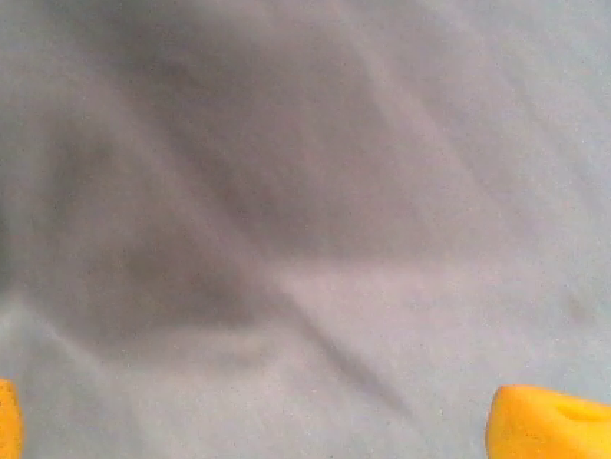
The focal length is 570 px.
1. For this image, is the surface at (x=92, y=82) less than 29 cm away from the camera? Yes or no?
Yes
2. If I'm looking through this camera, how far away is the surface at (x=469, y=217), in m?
About 0.176 m.
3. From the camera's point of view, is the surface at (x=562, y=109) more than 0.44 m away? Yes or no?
No
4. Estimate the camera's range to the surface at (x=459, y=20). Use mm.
Estimated at 175 mm.
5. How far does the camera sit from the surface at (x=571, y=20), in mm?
I'd say 181 mm.
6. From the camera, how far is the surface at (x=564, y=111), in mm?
Around 182 mm.
